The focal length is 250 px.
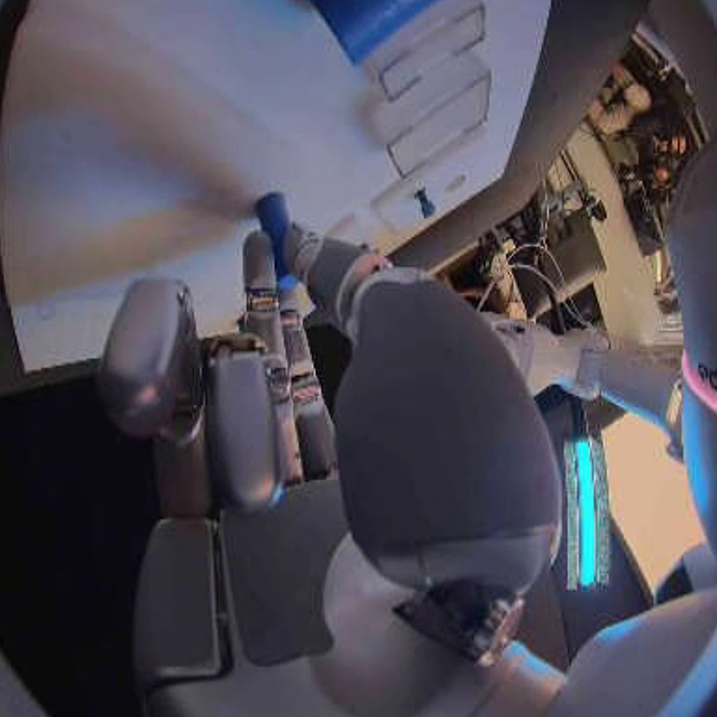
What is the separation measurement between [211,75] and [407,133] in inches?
3.77

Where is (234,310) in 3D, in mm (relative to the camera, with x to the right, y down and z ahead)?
(-129, -38, 240)

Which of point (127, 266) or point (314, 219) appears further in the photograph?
point (314, 219)

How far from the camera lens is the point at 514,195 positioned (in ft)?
1.331

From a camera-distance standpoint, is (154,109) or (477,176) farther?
(477,176)

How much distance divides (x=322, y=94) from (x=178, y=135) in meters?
0.063

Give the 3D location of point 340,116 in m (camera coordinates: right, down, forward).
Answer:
(-0.008, -0.097, 0.102)

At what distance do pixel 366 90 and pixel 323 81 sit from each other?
0.083 feet

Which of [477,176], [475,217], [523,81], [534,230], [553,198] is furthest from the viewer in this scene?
[553,198]

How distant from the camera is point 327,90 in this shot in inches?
3.34

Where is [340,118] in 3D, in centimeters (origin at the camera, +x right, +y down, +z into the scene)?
(-0.8, -9.7, 10.3)

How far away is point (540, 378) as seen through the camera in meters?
0.359

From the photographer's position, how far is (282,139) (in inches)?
3.82

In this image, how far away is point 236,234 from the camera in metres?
0.136

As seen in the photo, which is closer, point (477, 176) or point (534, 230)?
point (477, 176)

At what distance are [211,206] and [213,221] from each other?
11mm

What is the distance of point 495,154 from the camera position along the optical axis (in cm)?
21.3

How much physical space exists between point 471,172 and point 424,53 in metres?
0.186

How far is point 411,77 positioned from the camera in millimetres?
83

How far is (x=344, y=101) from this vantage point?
9.4 centimetres

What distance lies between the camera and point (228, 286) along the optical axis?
0.621 feet

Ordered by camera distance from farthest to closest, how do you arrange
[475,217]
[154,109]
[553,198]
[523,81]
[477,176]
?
[553,198]
[475,217]
[477,176]
[523,81]
[154,109]

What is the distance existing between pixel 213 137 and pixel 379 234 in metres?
0.208
